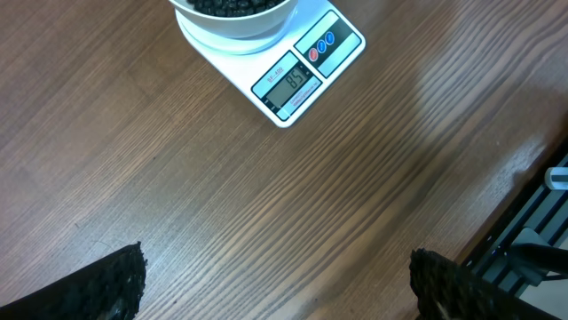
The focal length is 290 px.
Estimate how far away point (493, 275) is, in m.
0.330
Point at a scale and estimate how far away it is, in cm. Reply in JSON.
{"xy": [282, 65], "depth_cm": 33.2}
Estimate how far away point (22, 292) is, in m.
0.312
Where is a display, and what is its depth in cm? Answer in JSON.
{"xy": [295, 79], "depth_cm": 33.3}
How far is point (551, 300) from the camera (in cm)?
33.7
